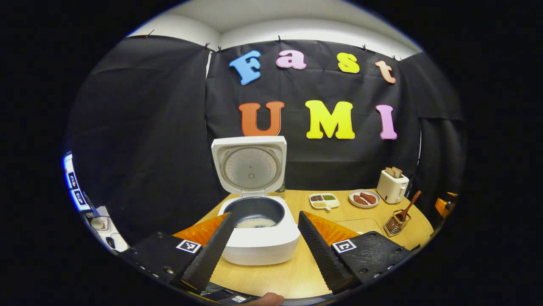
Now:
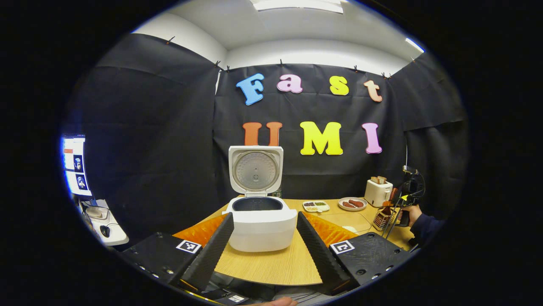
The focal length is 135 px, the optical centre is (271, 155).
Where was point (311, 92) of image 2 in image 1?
[317, 69]
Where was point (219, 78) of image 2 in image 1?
[210, 59]
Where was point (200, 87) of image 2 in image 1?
[187, 71]
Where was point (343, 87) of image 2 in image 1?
[353, 64]
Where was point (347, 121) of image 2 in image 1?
[359, 101]
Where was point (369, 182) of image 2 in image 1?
[383, 173]
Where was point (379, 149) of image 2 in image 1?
[394, 135]
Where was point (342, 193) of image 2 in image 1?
[355, 182]
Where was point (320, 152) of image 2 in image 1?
[329, 135]
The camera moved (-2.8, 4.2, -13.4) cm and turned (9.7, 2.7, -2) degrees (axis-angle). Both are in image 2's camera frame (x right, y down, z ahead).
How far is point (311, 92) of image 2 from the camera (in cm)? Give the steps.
Match in image 1: (317, 69)
Lens distortion: too large to triangulate
Estimated depth ≈ 102.9 cm
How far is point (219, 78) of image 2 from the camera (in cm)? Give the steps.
Match in image 1: (210, 59)
Lens distortion: too large to triangulate
Estimated depth ≈ 105.2 cm
